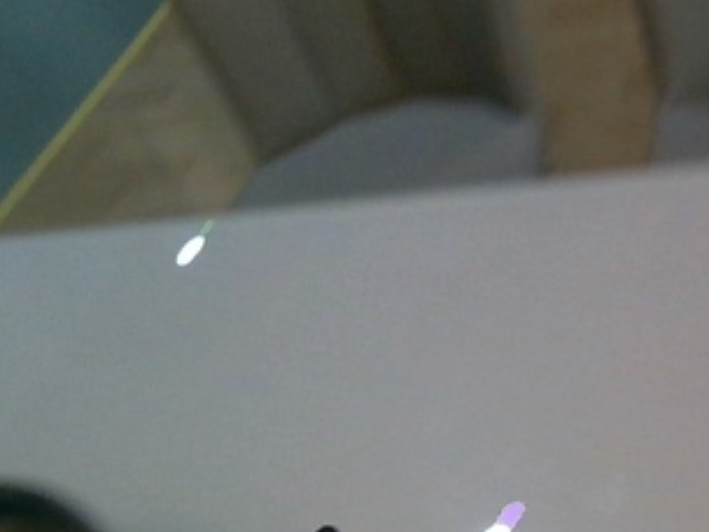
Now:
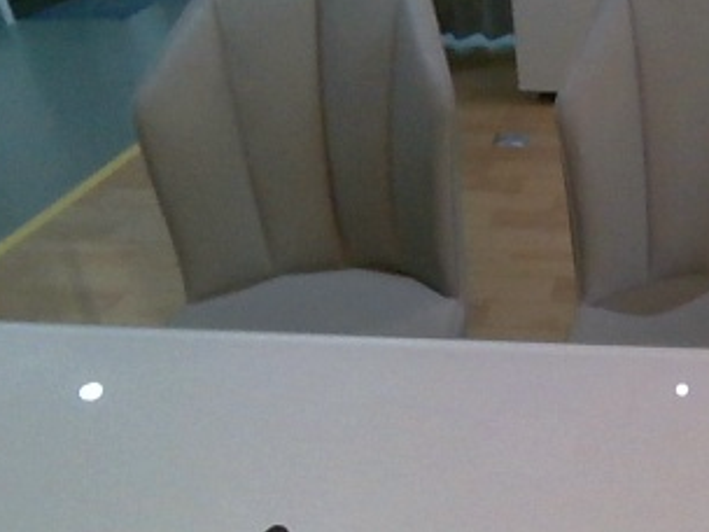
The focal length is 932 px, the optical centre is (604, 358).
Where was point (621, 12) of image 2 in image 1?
out of view
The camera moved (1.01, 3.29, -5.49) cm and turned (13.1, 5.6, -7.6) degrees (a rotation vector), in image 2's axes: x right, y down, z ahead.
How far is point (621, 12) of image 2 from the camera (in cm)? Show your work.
In image 1: out of view, so can't triangulate
Depth ≈ 110.1 cm
